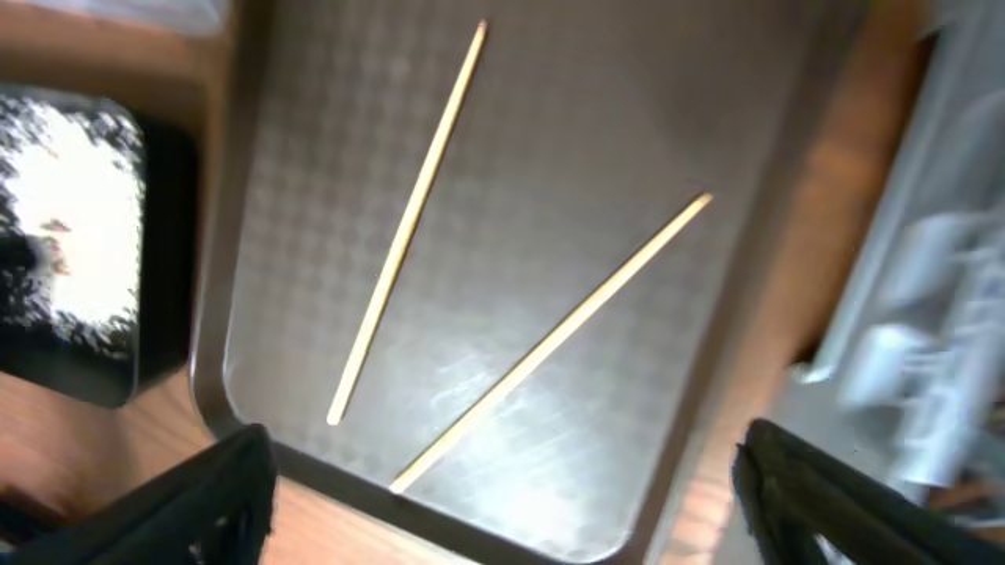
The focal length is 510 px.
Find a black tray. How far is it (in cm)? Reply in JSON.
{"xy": [644, 102], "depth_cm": 23.6}
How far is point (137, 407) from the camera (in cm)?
35.6
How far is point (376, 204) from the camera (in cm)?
28.0
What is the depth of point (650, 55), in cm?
23.2
